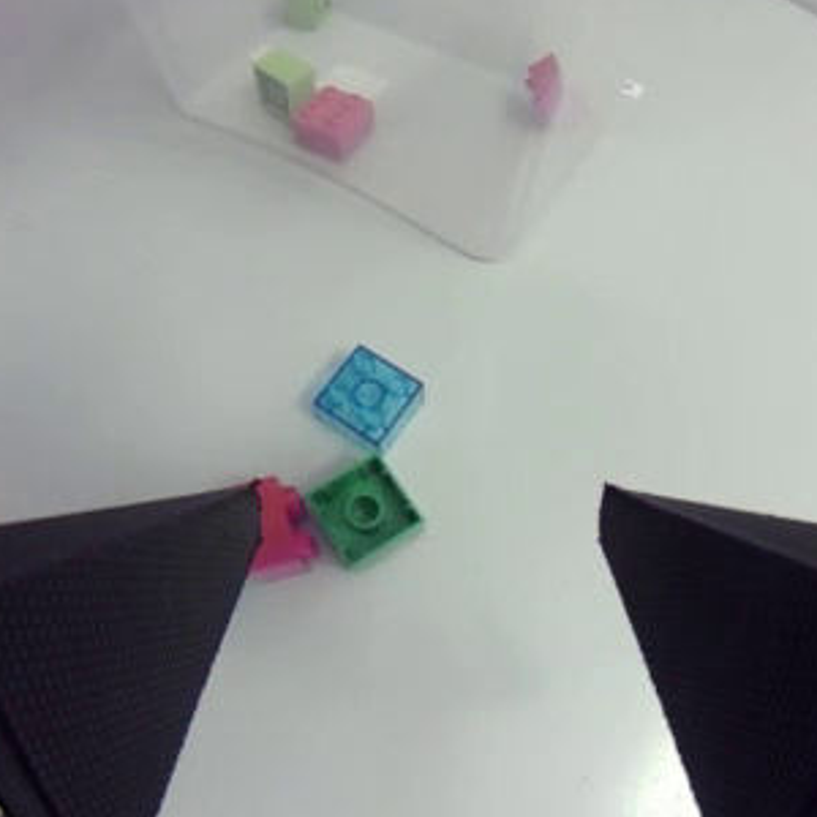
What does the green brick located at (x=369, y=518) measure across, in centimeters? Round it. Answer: 3
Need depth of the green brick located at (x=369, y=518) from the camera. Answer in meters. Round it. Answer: 0.22
